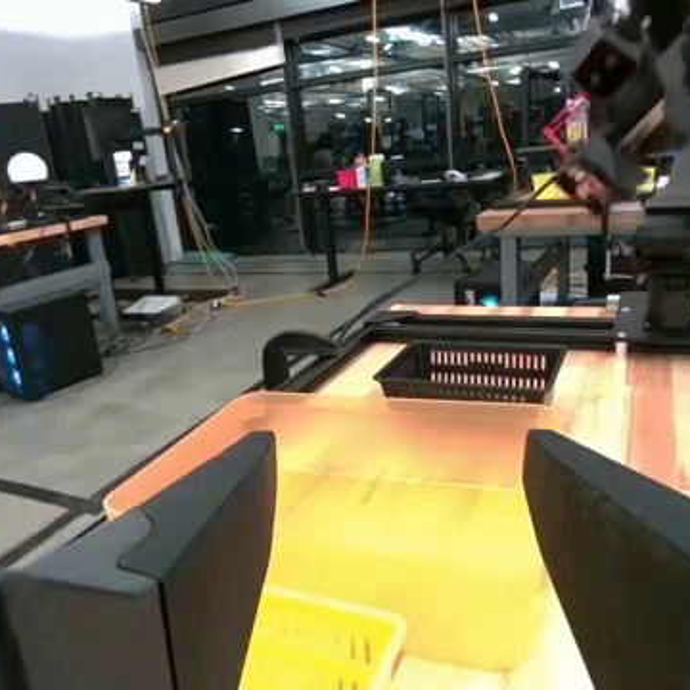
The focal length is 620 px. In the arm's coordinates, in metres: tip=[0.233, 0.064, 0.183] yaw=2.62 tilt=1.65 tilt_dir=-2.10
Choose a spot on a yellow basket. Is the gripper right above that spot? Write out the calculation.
Yellow basket: pixel (326, 643)
Going straight down, the gripper lands: below the image
Error right in the image ≈ -0.034 m
Error up in the image ≈ 0.137 m
Image right, in the arm's axes = (cos(yaw), sin(yaw)) = (cos(2.62), sin(2.62)) = (-0.867, 0.498)
Image up, in the arm's axes = (-sin(yaw), cos(yaw)) = (-0.498, -0.867)
Move = error right × image right + error up × image up = -0.034 × (-0.867, 0.498) + 0.137 × (-0.498, -0.867) = (-0.039, -0.136) m
New position = tip + move = (0.233, 0.064) + (-0.039, -0.136) = (0.194, -0.072) m
Length of the move = √((-0.039)² + (-0.136)²) = 0.141 m
Lined up (within 0.02 m)? 0.141 ≥ 0.02, so no
